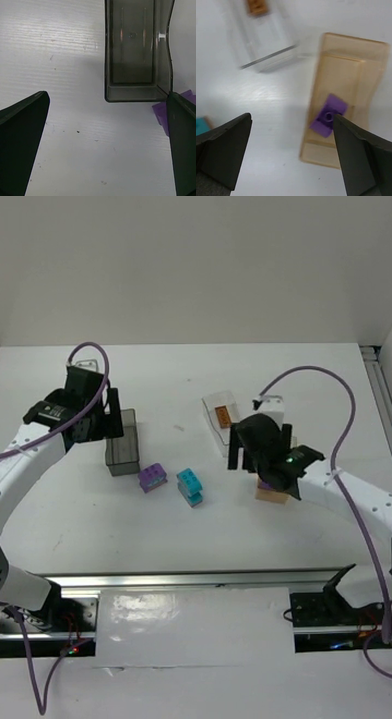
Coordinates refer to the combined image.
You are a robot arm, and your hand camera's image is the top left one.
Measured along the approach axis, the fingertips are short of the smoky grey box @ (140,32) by 6.1 in.
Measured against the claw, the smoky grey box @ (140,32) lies right.
